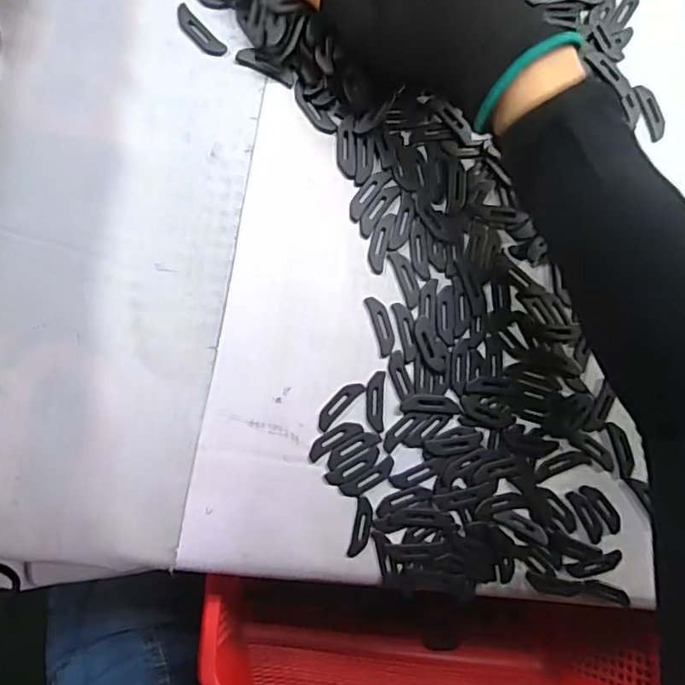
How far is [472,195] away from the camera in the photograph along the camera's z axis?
34.3 centimetres

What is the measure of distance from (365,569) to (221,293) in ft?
0.60

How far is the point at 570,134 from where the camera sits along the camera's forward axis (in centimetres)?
25.8

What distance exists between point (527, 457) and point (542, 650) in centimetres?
26.4

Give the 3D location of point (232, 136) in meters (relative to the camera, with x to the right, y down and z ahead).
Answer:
(-0.065, -0.119, 0.314)

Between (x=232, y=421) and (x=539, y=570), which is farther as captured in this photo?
(x=539, y=570)

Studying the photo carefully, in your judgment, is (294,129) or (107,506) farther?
(294,129)

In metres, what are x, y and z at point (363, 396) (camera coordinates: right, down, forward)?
(0.010, 0.032, 0.326)

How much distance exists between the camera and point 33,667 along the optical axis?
43.3 cm

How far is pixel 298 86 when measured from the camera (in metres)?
0.32

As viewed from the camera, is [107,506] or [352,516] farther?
[352,516]

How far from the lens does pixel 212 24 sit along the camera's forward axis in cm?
31.3

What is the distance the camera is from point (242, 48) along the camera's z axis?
316 mm

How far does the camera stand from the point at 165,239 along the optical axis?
0.30 m

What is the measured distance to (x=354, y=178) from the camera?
1.080 feet

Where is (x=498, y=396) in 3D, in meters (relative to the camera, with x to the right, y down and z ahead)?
(0.091, 0.033, 0.343)

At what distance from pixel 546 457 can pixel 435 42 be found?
0.803ft

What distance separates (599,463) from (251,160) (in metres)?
0.28

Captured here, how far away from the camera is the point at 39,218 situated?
28.8 centimetres

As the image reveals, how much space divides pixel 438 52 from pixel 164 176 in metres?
0.17

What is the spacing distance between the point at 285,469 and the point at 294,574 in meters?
0.06
